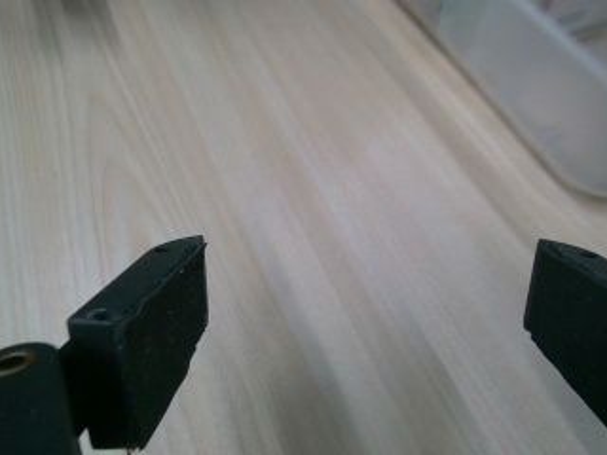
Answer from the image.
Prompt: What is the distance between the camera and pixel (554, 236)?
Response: 14.7 centimeters

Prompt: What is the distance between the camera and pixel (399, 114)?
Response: 17.9 centimeters

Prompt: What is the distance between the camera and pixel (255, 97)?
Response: 18.8 centimeters

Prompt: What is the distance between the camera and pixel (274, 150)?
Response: 17.2 centimeters

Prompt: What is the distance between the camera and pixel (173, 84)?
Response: 19.4 centimeters

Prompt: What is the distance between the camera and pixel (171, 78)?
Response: 19.6 centimeters

